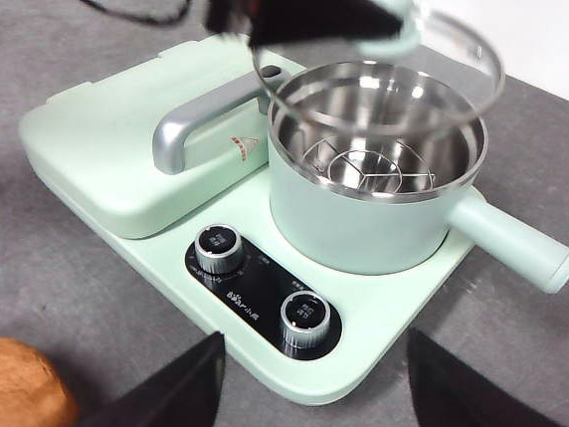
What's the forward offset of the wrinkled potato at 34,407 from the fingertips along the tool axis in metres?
0.11
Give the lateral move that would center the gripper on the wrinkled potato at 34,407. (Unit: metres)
left by 0.17
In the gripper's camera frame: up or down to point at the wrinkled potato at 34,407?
down
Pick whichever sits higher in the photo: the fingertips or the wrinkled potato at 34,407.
the fingertips
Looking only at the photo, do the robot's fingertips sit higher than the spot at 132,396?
yes
